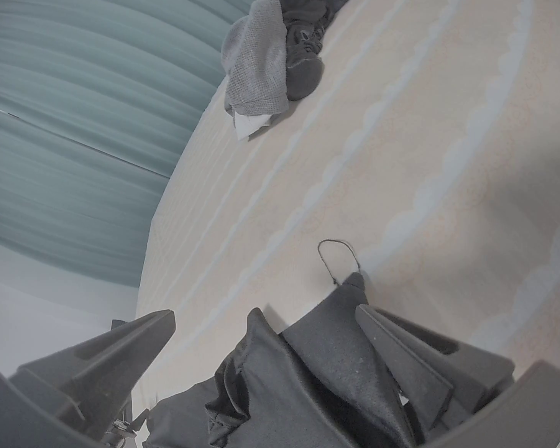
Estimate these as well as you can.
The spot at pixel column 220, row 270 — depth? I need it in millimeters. Approx. 261 mm.
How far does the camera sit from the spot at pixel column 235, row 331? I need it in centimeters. Approx. 19.9 cm.
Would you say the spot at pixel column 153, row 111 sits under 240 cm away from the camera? Yep.
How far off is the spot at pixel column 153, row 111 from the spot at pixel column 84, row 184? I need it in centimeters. Approx. 89.7 cm.
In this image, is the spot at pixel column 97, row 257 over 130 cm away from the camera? Yep.
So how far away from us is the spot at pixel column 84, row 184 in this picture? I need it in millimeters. Approx. 1175 mm.
